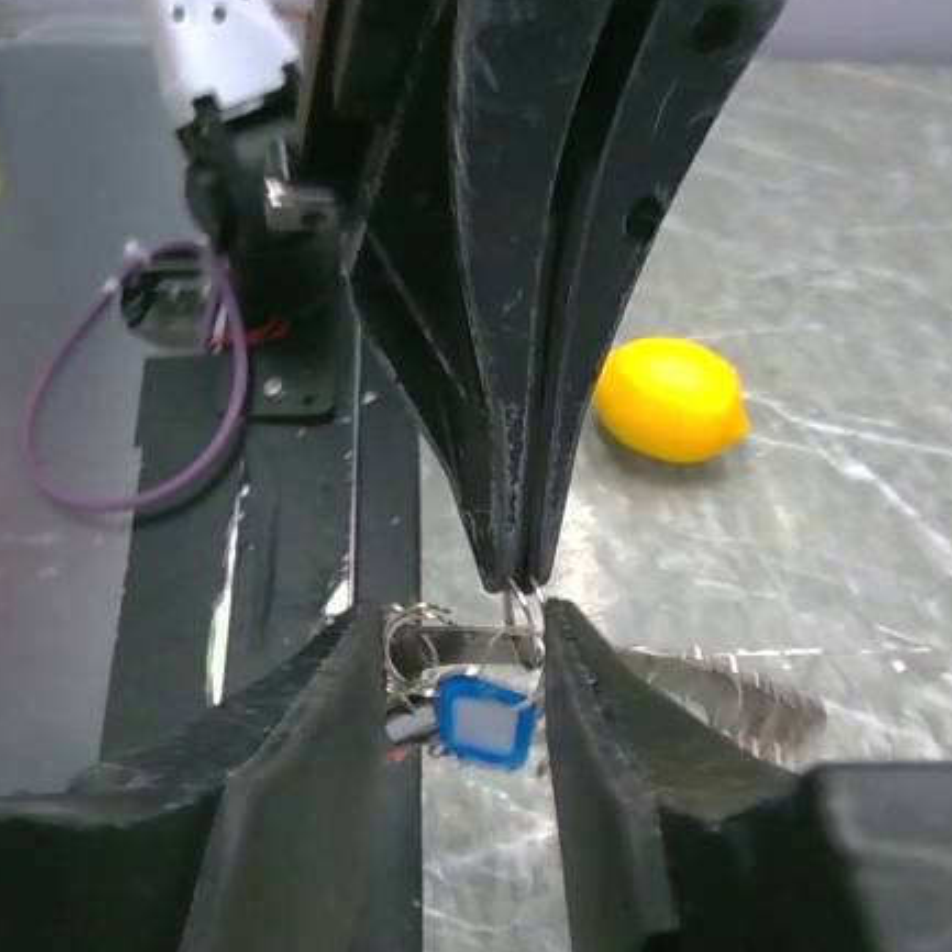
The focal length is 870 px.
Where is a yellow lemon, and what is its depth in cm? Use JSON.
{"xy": [667, 394], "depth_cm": 46.9}
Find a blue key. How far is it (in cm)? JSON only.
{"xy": [486, 722], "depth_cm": 18.7}
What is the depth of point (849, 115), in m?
0.676
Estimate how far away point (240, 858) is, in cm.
6.6
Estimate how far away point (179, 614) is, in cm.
44.9
